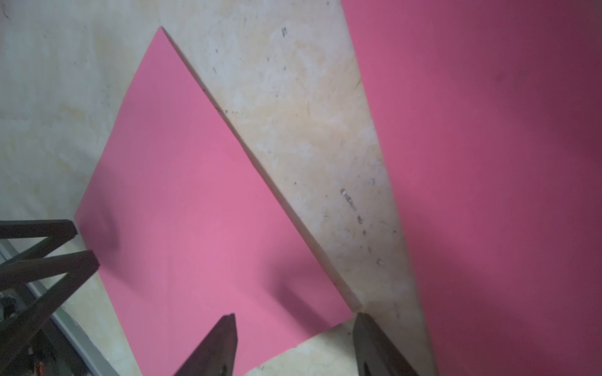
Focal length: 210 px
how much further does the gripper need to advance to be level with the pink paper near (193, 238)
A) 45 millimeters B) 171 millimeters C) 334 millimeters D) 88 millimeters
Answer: A) 45 millimeters
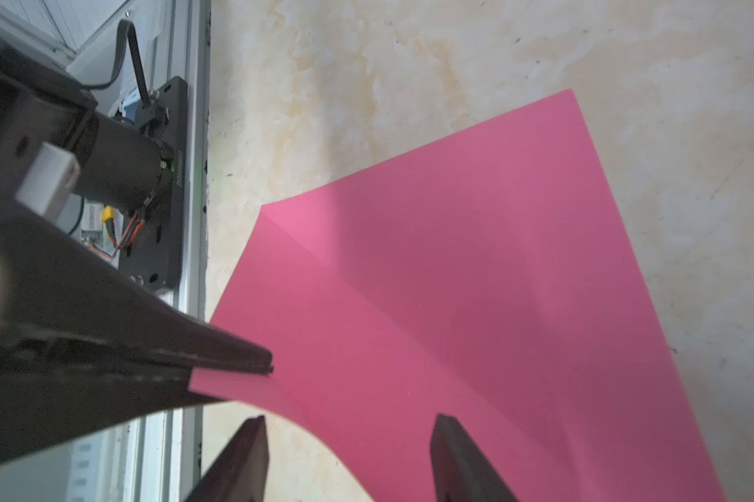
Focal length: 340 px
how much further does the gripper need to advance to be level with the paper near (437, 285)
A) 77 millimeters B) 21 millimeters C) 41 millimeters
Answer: A) 77 millimeters
